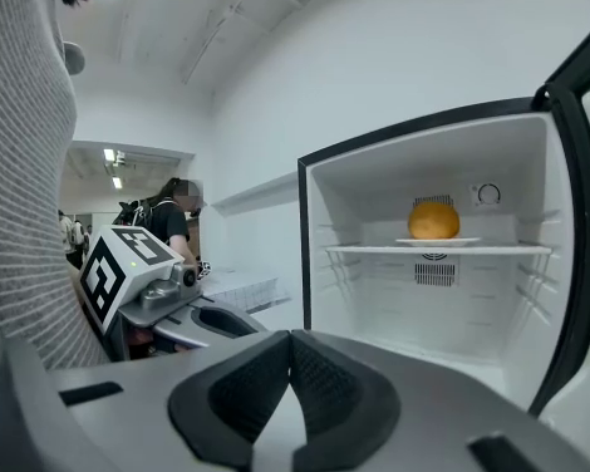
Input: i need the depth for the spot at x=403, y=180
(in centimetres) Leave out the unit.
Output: 39.5
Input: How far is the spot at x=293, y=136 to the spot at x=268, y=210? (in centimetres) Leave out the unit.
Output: 65.0
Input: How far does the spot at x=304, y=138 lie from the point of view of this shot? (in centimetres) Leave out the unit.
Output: 119.6
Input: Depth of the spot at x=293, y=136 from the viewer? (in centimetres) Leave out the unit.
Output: 126.3
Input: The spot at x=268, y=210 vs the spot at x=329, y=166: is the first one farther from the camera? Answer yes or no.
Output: yes
